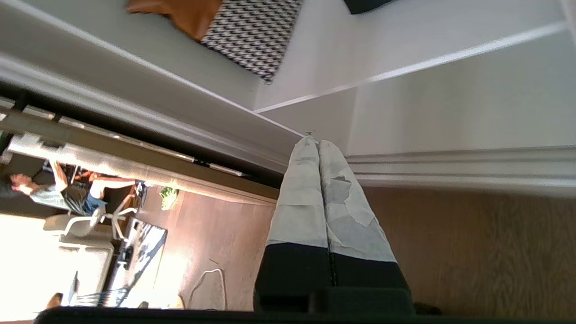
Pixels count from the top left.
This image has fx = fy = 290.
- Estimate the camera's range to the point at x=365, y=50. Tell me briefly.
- Looking through the camera, the point at x=365, y=50 is about 59.3 centimeters away.
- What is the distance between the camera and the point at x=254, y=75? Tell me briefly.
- The range from the camera to the point at x=254, y=75 is 86.6 centimeters.
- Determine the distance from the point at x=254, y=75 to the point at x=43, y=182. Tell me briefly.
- Measured point to point, the point at x=254, y=75 and the point at x=43, y=182 are 298.9 centimeters apart.
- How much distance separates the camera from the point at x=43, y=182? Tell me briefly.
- The camera is separated from the point at x=43, y=182 by 277.2 centimeters.
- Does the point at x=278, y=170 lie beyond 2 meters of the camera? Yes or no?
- no
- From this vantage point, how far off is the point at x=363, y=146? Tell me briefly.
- The z-distance from the camera to the point at x=363, y=146 is 109.9 centimeters.
